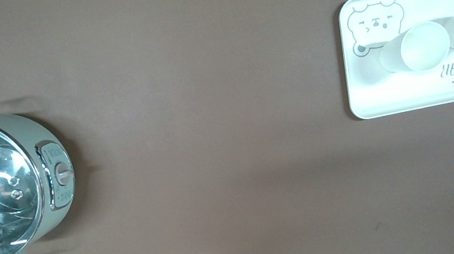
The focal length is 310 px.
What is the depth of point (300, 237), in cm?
63.1
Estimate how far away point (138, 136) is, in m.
0.60
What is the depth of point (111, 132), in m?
0.60
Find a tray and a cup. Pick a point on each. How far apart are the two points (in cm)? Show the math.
Tray: pixel (379, 91), depth ≈ 57.8 cm
Cup: pixel (416, 51), depth ≈ 50.1 cm
Offset across the image ≈ 5.1 cm
Depth offset = 57.8 - 50.1 = 7.7 cm
Distance = √(offset across the image² + depth offset²) = √(5.1² + 7.7²) = 9.2 cm
